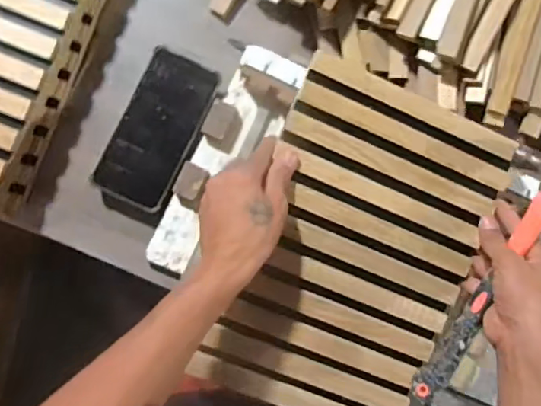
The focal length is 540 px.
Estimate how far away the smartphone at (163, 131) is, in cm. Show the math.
Opposite edges: (194, 61), (122, 202)
Physical size across the view ~ 16.6 cm
Apparent size = sqrt((194 - 122)**2 + (202 - 61)**2) = 158 px
Distance from the camera = focal length * physical size / apparent size = 540 * 16.6 / 158 = 56.7 cm
